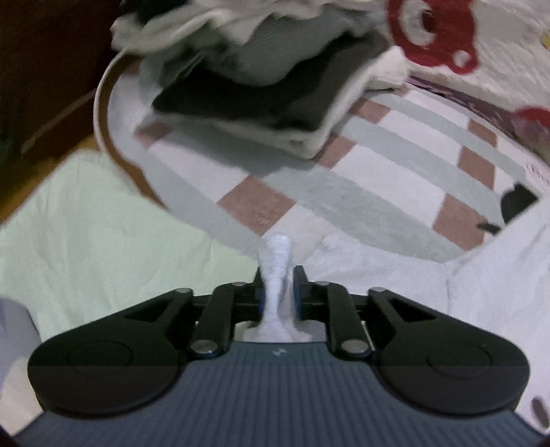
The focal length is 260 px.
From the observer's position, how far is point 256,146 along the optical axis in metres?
0.336

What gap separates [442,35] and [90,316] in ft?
2.363

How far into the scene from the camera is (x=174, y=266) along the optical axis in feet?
0.713

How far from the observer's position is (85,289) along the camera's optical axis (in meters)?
0.199

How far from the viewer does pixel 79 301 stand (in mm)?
193

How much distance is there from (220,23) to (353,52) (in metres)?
0.206

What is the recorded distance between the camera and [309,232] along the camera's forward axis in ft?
0.832

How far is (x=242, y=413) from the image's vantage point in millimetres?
41

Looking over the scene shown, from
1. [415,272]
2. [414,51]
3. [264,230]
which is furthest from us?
[414,51]

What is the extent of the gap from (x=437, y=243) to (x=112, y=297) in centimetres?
32.6

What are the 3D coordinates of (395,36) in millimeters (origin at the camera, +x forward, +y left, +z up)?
(437, -266, 400)

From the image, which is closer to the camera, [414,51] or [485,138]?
[485,138]

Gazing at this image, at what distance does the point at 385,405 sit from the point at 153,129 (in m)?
0.456

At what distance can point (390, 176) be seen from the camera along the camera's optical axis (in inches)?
11.56

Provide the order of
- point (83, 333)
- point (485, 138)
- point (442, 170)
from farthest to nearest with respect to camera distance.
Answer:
point (485, 138), point (442, 170), point (83, 333)

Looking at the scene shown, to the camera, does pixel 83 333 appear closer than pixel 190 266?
Yes

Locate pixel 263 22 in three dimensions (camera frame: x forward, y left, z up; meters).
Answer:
(0.187, 0.012, 0.173)

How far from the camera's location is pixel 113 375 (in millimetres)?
44

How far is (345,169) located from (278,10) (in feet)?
0.642

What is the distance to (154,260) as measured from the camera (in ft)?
0.718

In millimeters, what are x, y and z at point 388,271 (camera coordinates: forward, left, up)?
(217, -101, -52)

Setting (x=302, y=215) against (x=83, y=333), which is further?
(x=302, y=215)
